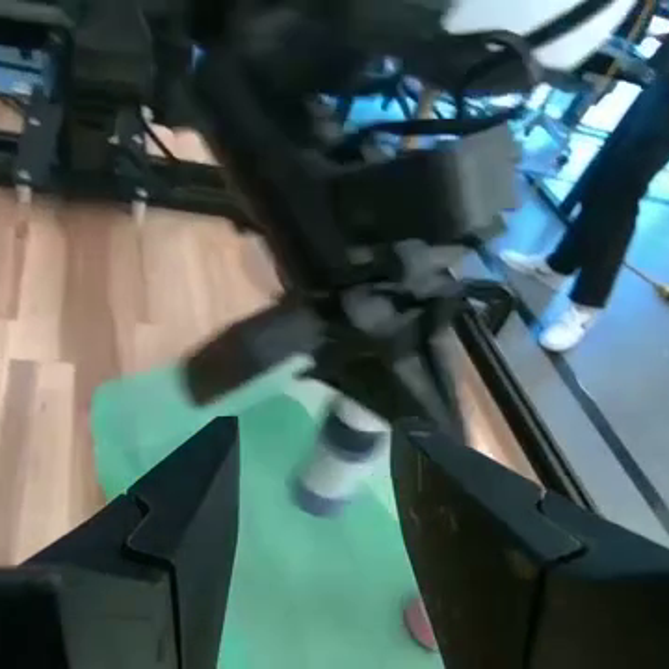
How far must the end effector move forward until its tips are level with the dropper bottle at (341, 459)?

0.202 metres.

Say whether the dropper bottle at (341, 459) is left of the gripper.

nope

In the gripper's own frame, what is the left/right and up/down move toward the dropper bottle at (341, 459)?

Right by 0.033 metres and down by 0.130 metres.

